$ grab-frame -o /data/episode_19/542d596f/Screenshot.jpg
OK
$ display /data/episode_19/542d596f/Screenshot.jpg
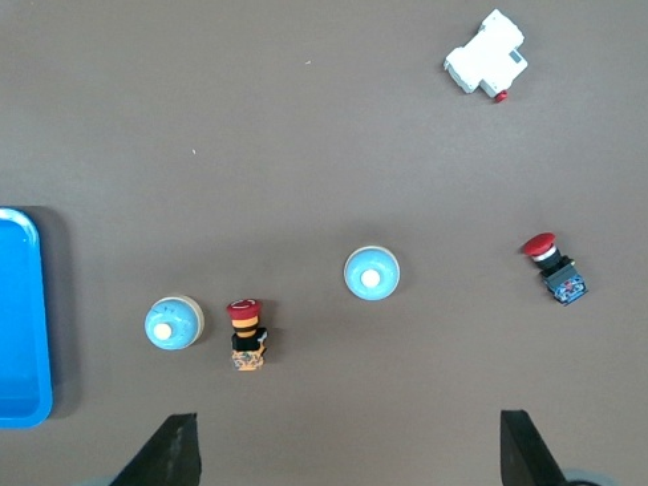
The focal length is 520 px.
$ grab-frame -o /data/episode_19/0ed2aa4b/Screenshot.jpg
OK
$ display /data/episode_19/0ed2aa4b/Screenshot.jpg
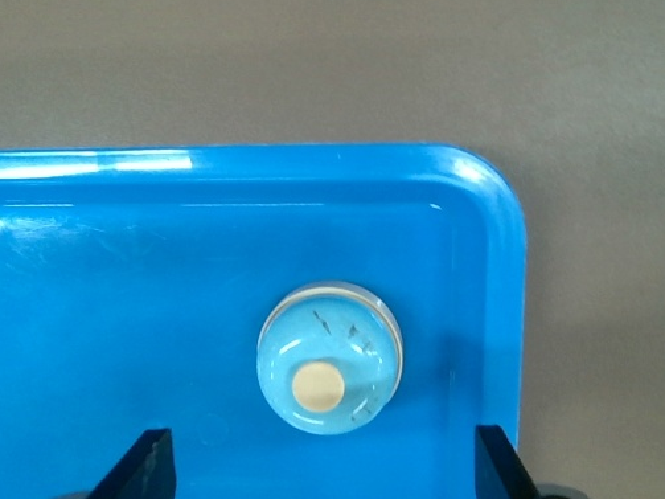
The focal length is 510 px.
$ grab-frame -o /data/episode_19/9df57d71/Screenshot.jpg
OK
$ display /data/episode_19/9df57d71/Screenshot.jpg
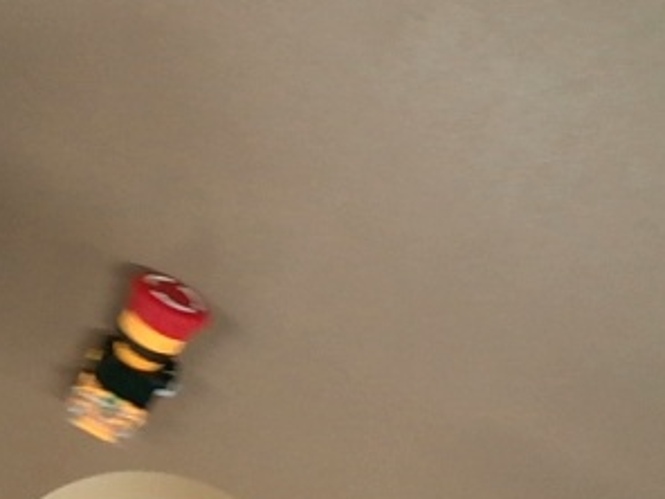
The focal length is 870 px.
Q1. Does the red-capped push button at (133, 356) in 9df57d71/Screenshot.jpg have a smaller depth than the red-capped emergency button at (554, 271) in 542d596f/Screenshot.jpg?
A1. yes

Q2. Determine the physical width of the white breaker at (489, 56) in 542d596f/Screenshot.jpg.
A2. 8.4 centimetres

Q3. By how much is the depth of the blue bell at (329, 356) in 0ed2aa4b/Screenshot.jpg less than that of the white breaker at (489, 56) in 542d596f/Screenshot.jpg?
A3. 34.5 centimetres

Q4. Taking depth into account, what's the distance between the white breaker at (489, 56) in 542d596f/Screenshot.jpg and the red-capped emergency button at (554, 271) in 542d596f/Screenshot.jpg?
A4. 24.6 centimetres

